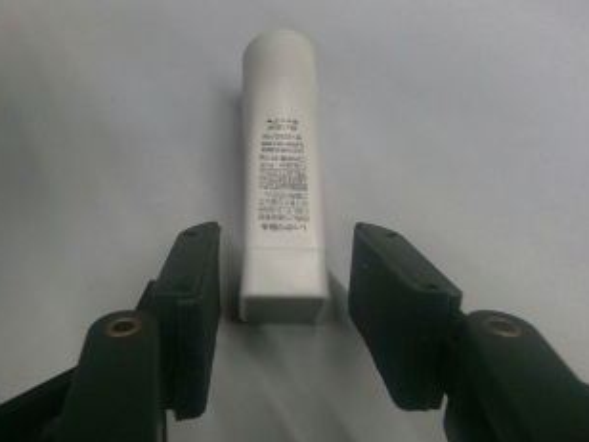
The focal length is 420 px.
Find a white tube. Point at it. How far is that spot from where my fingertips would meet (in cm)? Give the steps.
Where the fingertips would meet: at (274, 253), depth ≈ 11.2 cm
White tube: at (283, 278), depth ≈ 8.0 cm
Forward = object depth − fingertip depth = 8.0 − 11.2 = -3.2 cm
Right of the fingertips ≈ -0.1 cm
Down from the fingertips ≈ 0.3 cm
Straight-line distance = √(forward² + right² + down²) = √((-3.2)² + (-0.1)² + 0.3²) = 3.2 cm
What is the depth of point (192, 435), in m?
0.093
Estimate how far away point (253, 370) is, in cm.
10.0
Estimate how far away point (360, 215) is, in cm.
12.4
